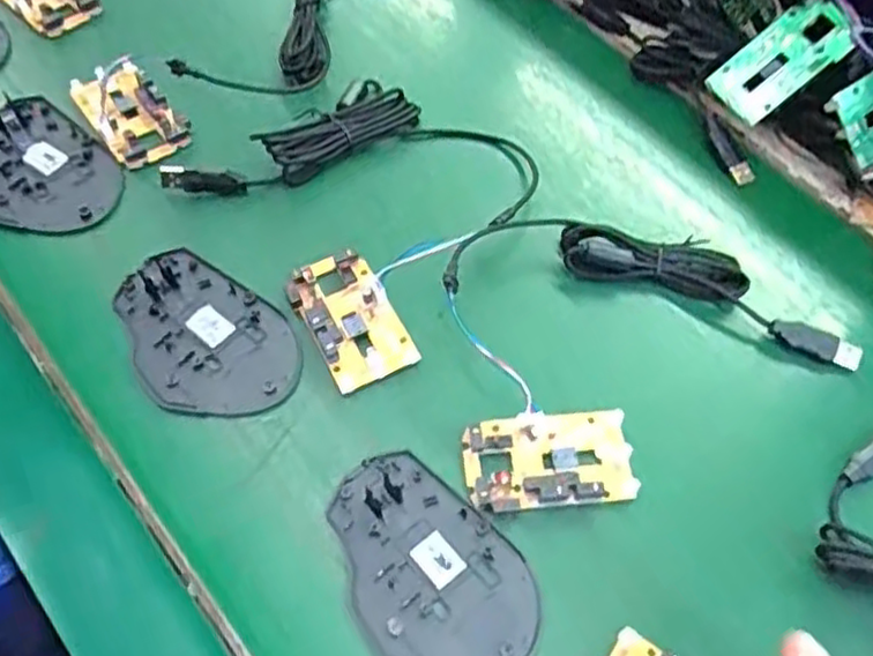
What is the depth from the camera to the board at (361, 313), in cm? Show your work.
Edges: (316, 260), (384, 378)
Physical size across the view ≈ 7.0 cm
Apparent size = √((384 - 316)² + (378 - 260)²) = 136 px
Focal length ≈ 800 px
Distance = focal length × physical size / apparent size = 800 × 7.0 / 136 = 41.2 cm
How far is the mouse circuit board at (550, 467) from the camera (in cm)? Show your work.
Edges: (461, 465), (632, 449)
Physical size across the view ≈ 8.1 cm
Apparent size = √((632 - 461)² + (465 - 449)²) = 172 px
Distance = focal length × physical size / apparent size = 800 × 8.1 / 172 = 37.7 cm
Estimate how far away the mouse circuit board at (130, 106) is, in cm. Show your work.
Edges: (97, 66), (166, 157)
Physical size across the view ≈ 6.9 cm
Apparent size = √((166 - 97)² + (157 - 66)²) = 114 px
Distance = focal length × physical size / apparent size = 800 × 6.9 / 114 = 48.4 cm
